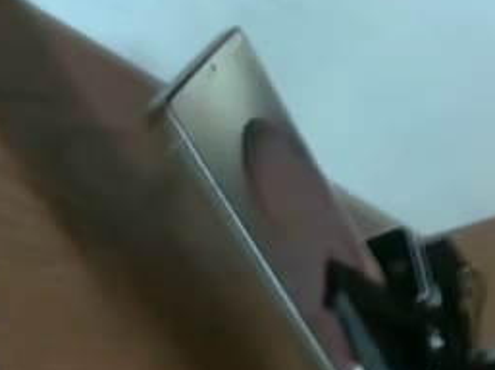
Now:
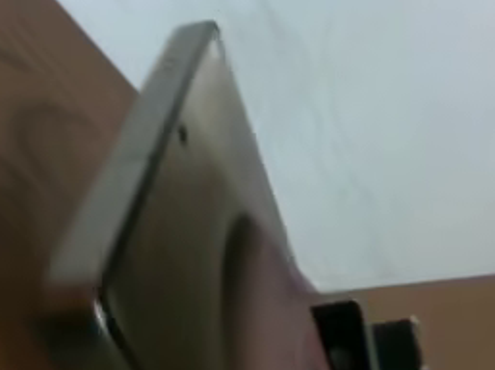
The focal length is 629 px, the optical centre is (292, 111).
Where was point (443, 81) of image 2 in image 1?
[475, 8]
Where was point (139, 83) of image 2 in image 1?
[174, 84]
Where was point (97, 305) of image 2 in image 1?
moved
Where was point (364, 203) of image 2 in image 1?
[438, 145]
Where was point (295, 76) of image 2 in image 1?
[320, 40]
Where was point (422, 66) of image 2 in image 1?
out of view
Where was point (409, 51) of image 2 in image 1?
out of view
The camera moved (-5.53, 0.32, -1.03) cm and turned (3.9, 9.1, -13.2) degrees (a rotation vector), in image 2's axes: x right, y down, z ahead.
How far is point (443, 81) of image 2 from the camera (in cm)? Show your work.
Same point in image 1: (475, 8)
Lens distortion: small
With the camera's turn undone = (475, 8) rotated by (-3.9, -9.1, 13.2) degrees = (383, 85)
Disparity in x = 383 - 443 = -60 px
Pixels from centre = 383 - 292 = 91 px
Depth = (focal length * move right - pixels from centre * move ahead) / disparity = (629 * (-5.53) - 91 * (-1.03)) / (-60) = (-3478.37 - (-93.73)) / (-60) = -3384.64 / (-60) = 56.4 cm
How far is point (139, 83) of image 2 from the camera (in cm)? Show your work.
Same point in image 1: (174, 84)
Lens distortion: small
With the camera's turn undone = (174, 84) rotated by (-3.9, -9.1, 13.2) degrees = (73, 87)
Disparity in x = 73 - 139 = -66 px
Pixels from centre = 73 - 292 = -219 px
Depth = (focal length * move right - pixels from centre * move ahead) / disparity = (629 * (-5.53) - (-219) * (-1.03)) / (-66) = (-3478.37 - 225.57) / (-66) = -3703.94 / (-66) = 56.1 cm
